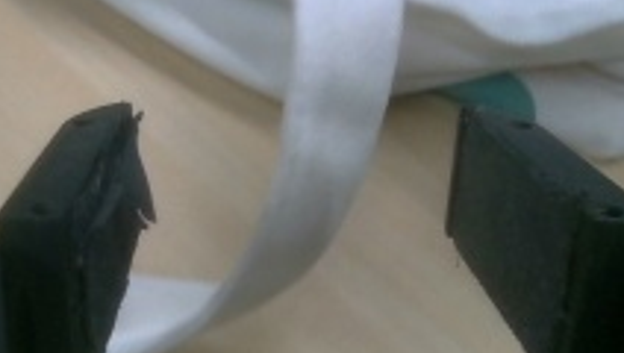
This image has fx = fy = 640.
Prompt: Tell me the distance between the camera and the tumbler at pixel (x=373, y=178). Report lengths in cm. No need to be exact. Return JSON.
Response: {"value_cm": null}

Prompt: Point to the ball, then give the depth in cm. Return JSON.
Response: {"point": null, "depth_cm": null}

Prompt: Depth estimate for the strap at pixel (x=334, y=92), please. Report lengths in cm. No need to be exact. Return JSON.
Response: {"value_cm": 12}

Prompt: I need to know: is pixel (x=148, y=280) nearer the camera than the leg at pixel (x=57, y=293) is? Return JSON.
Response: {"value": null}

